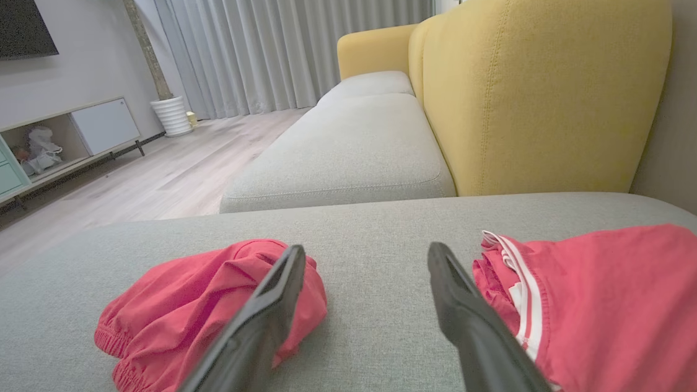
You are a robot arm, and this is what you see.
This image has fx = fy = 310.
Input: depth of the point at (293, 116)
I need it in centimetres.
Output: Close to 353.4 cm.
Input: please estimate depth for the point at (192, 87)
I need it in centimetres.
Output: It's 400.6 cm away.
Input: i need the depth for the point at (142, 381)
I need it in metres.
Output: Estimated at 0.189 m.
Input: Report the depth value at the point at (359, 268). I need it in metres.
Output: Somewhere near 0.335 m.
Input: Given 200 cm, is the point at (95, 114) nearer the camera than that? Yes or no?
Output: no
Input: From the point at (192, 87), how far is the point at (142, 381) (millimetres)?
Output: Straight line: 4465 mm.
